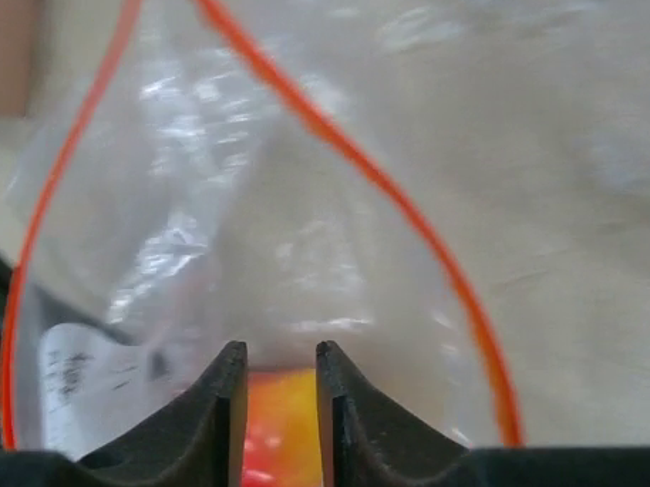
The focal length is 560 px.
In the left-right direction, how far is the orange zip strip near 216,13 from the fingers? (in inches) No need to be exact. left by 1
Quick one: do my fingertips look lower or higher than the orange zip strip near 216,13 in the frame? lower
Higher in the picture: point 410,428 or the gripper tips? the gripper tips
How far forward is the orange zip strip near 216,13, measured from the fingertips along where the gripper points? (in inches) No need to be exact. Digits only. 7
